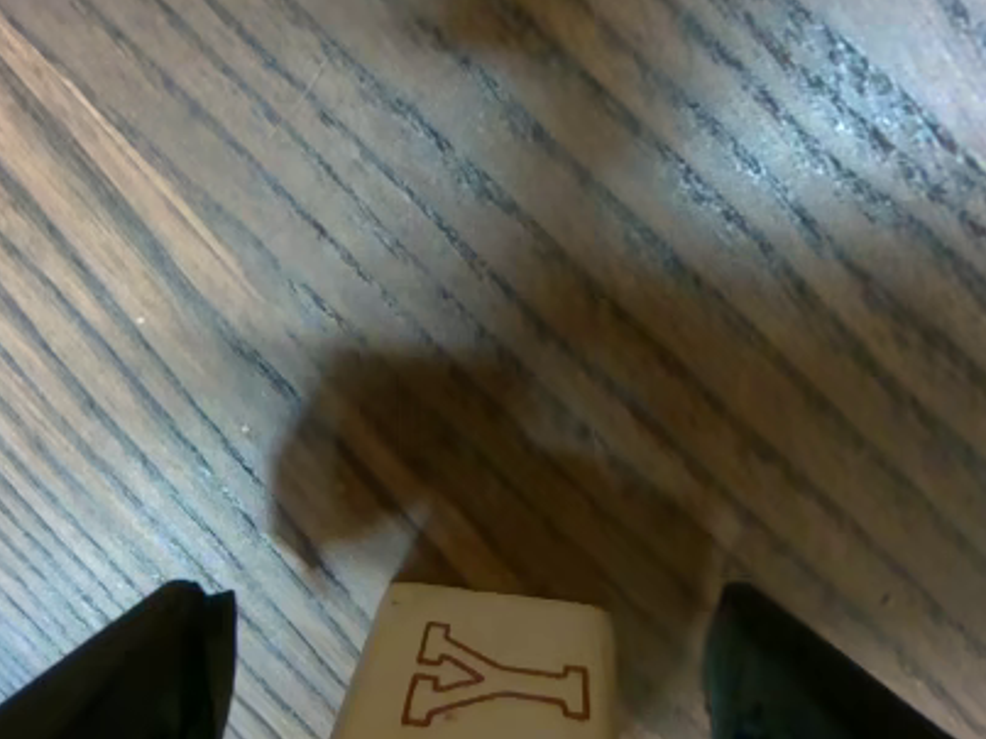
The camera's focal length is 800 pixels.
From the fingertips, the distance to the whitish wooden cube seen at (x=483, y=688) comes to 0.012 meters.
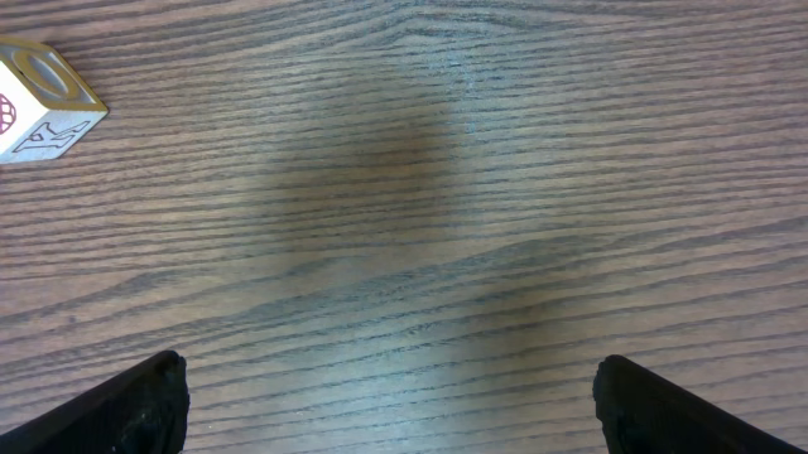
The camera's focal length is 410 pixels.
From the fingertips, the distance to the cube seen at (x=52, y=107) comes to 0.139 meters.
